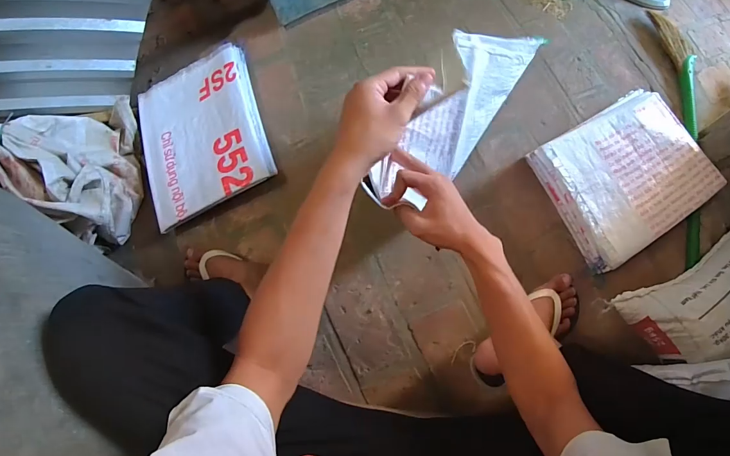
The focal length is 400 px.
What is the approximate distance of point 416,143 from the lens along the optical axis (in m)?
0.596

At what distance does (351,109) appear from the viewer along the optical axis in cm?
38.9

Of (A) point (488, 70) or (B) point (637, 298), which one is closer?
(B) point (637, 298)

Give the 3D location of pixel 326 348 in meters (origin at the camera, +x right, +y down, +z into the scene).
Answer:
(-0.077, 0.224, 0.714)

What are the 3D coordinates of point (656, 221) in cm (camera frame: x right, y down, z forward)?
(52.7, 0.2, 57.9)

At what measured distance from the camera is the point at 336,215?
15.22 inches

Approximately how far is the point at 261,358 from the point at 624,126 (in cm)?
73.9

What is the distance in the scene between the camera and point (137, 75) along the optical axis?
0.864 metres

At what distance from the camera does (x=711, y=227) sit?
0.641 meters

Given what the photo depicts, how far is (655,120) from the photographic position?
0.620 meters

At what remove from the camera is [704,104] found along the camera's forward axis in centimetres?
68.3

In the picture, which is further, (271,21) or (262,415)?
(271,21)

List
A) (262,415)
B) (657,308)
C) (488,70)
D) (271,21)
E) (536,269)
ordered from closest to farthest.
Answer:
(262,415) → (657,308) → (488,70) → (536,269) → (271,21)

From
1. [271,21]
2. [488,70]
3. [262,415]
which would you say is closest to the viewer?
[262,415]

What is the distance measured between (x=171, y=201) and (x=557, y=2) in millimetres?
1021

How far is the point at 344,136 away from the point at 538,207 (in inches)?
19.65

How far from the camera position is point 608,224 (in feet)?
1.985

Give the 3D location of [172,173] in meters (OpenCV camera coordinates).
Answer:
(-0.413, -0.102, 0.759)

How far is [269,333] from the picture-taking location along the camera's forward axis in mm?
363

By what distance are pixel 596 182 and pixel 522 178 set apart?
0.502 feet

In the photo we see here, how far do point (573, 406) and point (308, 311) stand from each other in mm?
301

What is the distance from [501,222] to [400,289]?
228 millimetres
